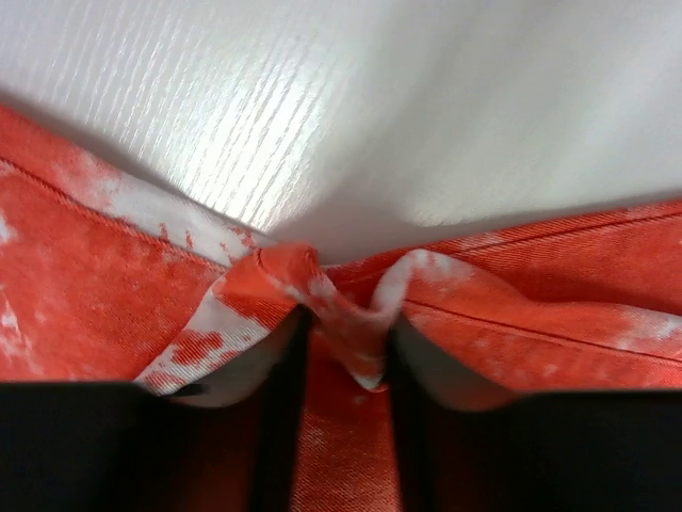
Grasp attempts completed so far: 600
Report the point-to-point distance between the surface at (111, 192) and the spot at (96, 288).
1.4 inches
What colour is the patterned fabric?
The fabric is orange-red and white.
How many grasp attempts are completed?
600 grasp attempts have been completed.
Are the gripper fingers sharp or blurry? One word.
Blurry
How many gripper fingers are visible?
Two gripper fingers are visible.
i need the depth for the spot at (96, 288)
5.9 inches
